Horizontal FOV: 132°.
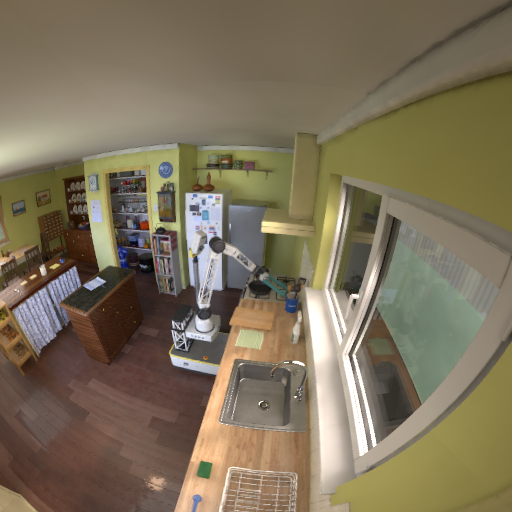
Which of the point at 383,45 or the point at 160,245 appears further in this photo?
the point at 160,245

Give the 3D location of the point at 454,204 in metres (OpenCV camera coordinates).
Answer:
(0.369, -0.096, 0.290)

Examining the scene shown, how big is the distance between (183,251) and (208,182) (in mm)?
1242

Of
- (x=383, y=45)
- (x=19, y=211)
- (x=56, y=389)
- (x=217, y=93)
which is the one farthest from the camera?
(x=19, y=211)

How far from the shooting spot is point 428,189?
1.226 feet

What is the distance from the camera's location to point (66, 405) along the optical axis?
1.416m

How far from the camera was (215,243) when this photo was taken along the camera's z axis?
1.876m

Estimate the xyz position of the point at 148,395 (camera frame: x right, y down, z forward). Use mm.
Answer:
(-1164, 1510, 1885)

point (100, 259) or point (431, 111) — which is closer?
point (431, 111)

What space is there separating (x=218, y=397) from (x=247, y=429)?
0.284 metres

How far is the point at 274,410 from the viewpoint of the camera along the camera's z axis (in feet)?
4.141

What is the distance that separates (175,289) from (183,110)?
3.081 metres

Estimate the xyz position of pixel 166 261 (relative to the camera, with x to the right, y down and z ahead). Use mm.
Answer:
(-1455, 89, 3421)

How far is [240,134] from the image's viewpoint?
2.121 metres

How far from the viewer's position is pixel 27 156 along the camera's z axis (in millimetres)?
1299

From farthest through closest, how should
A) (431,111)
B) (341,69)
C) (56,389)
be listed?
(56,389)
(341,69)
(431,111)

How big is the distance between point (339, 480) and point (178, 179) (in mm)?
3656

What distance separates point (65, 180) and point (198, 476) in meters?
6.344

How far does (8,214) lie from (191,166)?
476.4cm

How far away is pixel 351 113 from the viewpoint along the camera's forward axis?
76.0 cm

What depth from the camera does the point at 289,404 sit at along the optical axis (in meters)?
1.172

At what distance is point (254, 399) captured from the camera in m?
1.343

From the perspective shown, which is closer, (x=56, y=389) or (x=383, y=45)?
(x=383, y=45)
